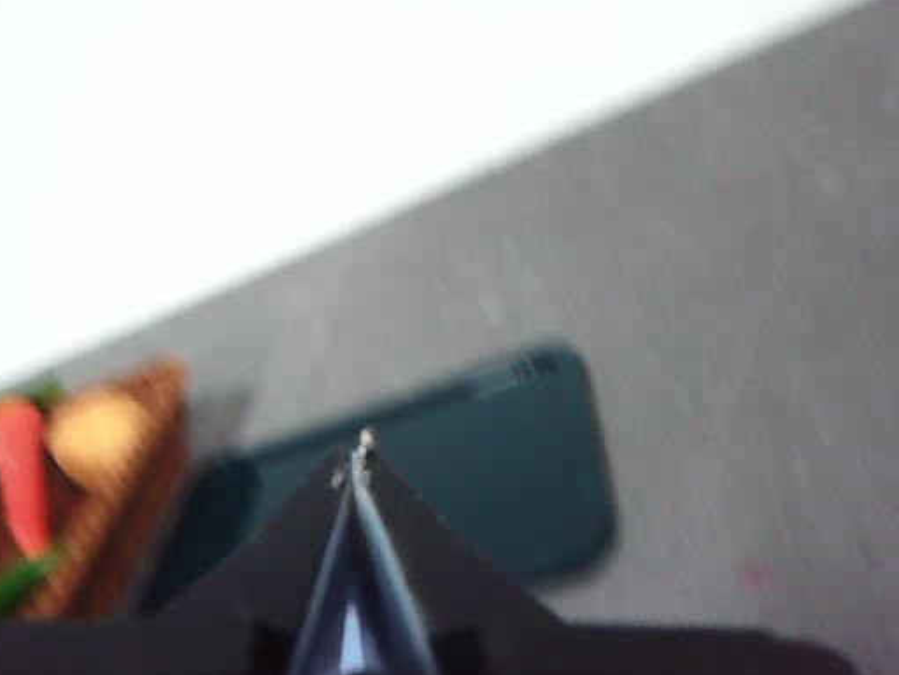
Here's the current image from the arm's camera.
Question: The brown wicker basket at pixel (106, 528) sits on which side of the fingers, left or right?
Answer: left

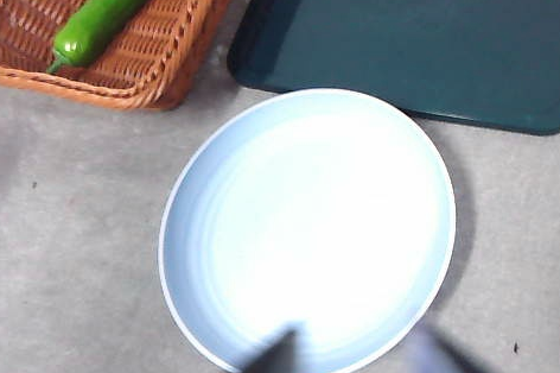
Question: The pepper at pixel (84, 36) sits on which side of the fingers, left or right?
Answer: left

